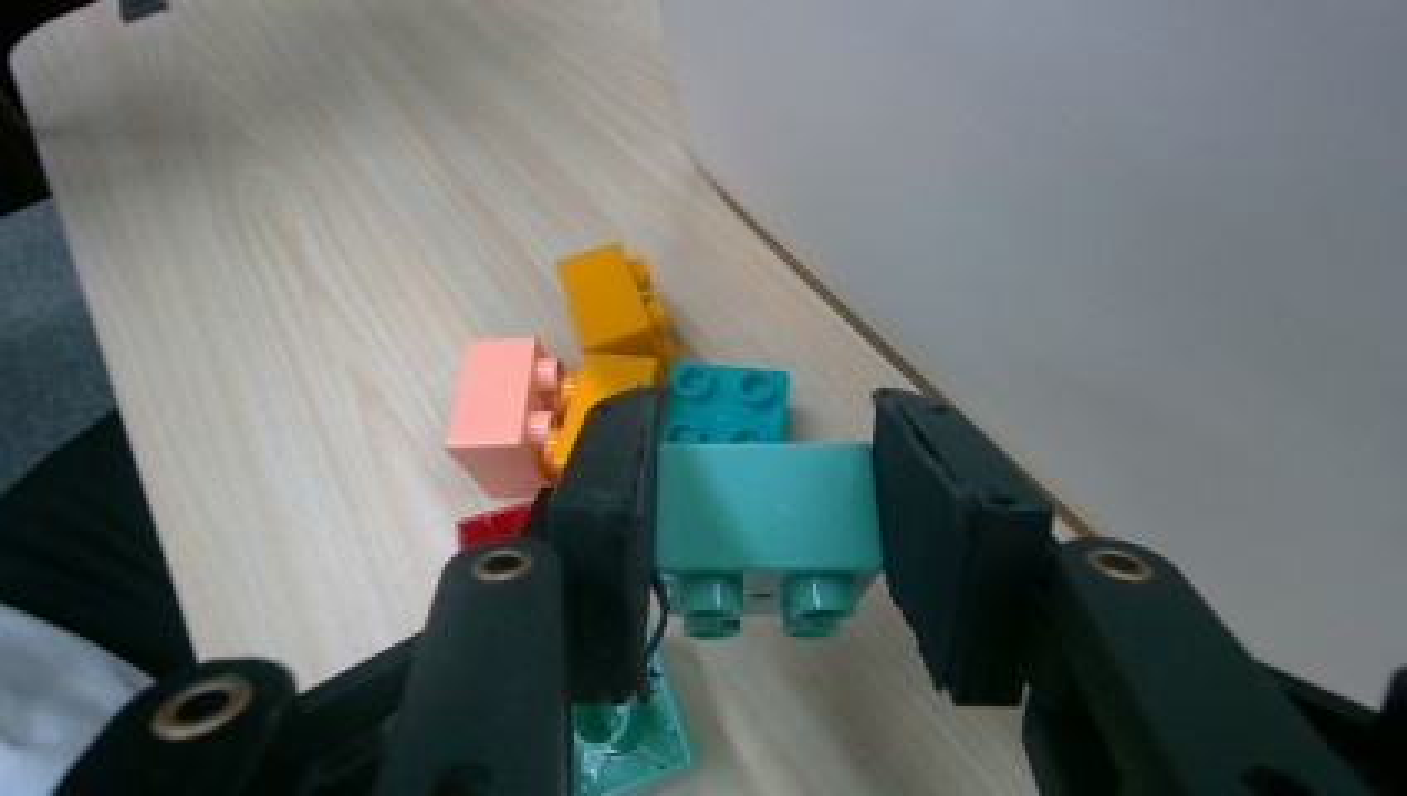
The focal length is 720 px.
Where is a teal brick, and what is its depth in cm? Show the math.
Position in the image: (768, 519)
Edge pixels: (769, 446), (769, 611)
Size in the image = 611 - 446 = 165 px
Real size ~ 2.1 cm
Distance from the camera = focal length * real size / size in the image = 720 * 2.1 / 165 = 9.2 cm
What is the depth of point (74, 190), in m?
0.288
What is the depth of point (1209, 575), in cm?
14.1
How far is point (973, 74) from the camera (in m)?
0.112
